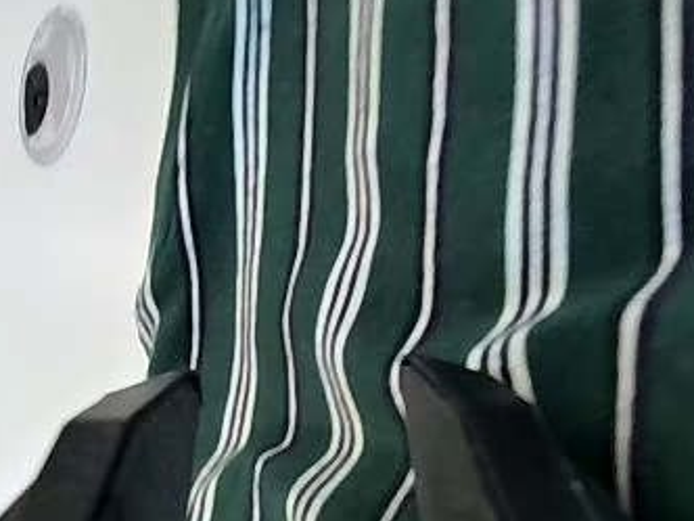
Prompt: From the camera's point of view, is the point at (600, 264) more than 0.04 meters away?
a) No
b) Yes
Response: b) Yes

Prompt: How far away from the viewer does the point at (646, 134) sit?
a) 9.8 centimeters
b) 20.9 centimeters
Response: a) 9.8 centimeters

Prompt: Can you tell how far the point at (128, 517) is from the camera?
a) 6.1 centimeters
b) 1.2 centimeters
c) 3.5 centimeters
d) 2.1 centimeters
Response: a) 6.1 centimeters

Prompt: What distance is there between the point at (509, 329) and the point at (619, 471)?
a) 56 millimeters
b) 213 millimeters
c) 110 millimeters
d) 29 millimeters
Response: d) 29 millimeters

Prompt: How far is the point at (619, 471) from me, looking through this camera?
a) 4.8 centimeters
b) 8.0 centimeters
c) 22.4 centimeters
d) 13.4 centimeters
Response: b) 8.0 centimeters

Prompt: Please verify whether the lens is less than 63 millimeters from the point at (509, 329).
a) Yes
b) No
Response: b) No

